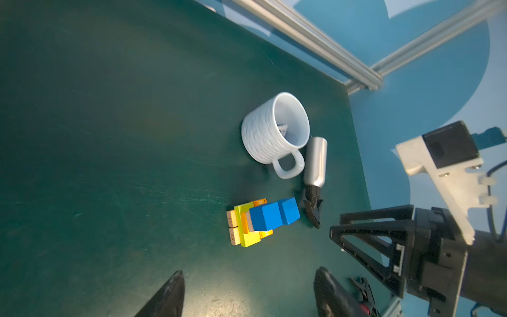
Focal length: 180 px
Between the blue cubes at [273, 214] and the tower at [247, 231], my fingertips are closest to the blue cubes.
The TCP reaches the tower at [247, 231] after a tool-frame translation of 0.2 cm to the left, 10.0 cm down and 13.9 cm forward.
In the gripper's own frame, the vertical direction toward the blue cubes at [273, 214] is down.
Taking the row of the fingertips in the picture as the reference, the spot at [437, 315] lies below it.
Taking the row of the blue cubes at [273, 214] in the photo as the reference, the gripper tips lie below it.
